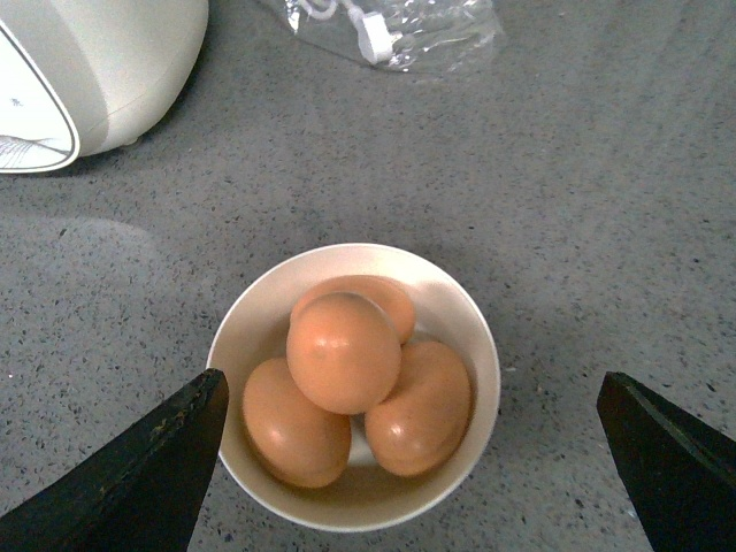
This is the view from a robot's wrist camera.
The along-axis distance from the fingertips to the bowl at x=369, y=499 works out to 0.032 m.
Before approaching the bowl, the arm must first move 0.008 m left and 0.087 m down.
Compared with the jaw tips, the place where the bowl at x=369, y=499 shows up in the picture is lower.
